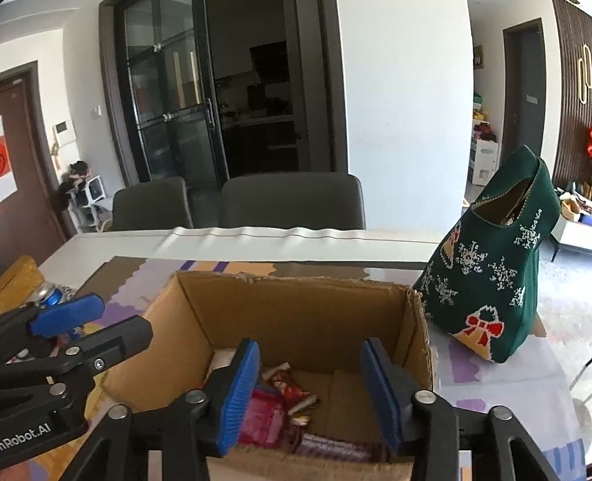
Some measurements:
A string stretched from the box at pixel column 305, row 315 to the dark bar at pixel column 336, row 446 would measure 0.13 meters.
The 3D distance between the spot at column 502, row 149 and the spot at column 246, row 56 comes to 3.35 meters.
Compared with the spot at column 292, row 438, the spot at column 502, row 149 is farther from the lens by 2.24 meters.
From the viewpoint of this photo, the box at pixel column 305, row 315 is 0.25 meters away.
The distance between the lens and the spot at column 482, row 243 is 0.24 meters.
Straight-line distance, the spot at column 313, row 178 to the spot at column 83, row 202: 1.97 meters.
